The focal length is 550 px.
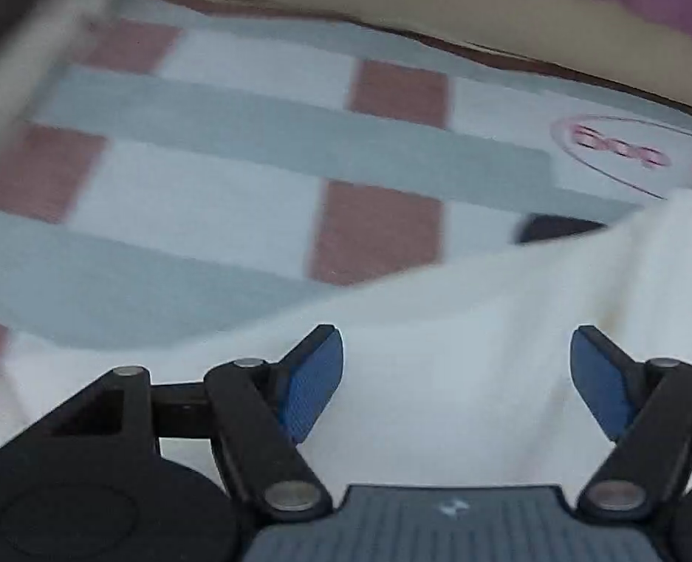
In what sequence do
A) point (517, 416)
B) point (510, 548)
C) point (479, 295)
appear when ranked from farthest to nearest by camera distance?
1. point (479, 295)
2. point (517, 416)
3. point (510, 548)

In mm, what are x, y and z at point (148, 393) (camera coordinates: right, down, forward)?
(-36, 21, 95)

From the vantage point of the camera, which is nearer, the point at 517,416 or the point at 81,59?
the point at 517,416

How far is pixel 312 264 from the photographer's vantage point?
27.0 cm

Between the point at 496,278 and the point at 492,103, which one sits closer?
the point at 496,278

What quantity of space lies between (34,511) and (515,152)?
0.336m

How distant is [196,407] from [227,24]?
1.184 ft

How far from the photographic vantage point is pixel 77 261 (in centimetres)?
25.3

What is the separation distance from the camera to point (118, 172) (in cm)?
28.8

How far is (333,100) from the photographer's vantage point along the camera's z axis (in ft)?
1.129

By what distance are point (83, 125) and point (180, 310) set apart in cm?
14.9

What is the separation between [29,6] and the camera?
261 mm

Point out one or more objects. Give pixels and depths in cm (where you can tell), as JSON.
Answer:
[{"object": "checked mat", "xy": [237, 165], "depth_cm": 30.2}, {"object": "cream garment", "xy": [591, 312]}]

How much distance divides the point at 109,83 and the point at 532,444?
329 millimetres

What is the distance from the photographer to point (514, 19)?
0.373 meters

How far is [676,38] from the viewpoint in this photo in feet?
1.146

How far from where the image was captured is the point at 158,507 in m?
0.062

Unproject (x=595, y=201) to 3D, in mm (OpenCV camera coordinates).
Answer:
(157, -48, 320)
